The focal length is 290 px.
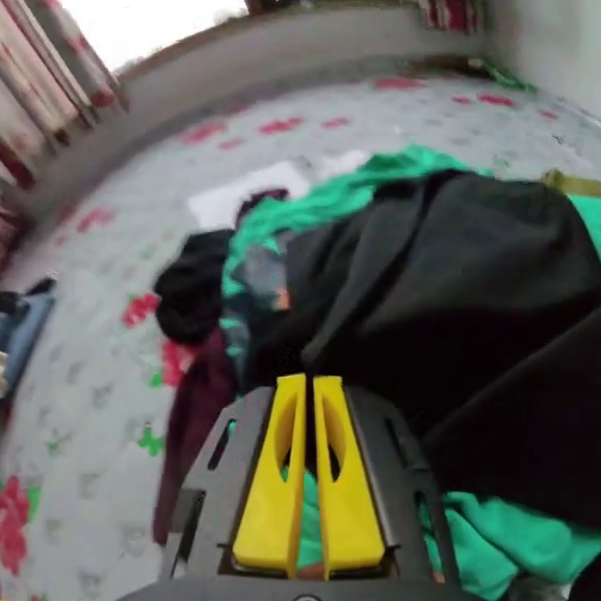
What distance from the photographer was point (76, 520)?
333mm

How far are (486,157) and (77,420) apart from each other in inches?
44.73

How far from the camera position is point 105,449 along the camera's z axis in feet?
1.348

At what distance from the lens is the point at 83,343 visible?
0.609m

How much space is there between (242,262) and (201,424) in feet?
0.845

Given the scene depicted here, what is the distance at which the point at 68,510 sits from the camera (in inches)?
13.73

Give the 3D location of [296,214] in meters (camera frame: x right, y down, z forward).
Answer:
(-0.007, -0.163, 0.560)

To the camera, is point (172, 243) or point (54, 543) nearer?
point (54, 543)

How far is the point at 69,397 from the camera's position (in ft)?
1.696

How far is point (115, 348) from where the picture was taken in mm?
557

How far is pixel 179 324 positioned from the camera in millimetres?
498

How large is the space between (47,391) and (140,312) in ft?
1.122

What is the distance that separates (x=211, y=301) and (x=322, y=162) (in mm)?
517

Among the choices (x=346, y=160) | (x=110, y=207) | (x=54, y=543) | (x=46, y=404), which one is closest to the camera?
(x=54, y=543)

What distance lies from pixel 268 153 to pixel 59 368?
0.855 meters

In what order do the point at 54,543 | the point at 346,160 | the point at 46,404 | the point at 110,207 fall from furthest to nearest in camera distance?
the point at 110,207, the point at 346,160, the point at 46,404, the point at 54,543

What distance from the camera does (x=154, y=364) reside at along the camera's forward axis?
1.630ft

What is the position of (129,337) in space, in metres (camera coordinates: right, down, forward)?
(-0.360, 0.060, 0.563)

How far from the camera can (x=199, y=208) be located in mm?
802

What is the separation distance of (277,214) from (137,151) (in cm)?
156.1

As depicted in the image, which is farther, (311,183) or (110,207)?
(110,207)

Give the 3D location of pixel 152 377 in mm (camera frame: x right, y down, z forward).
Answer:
(-268, 126, 479)

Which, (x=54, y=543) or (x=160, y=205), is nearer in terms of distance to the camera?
(x=54, y=543)
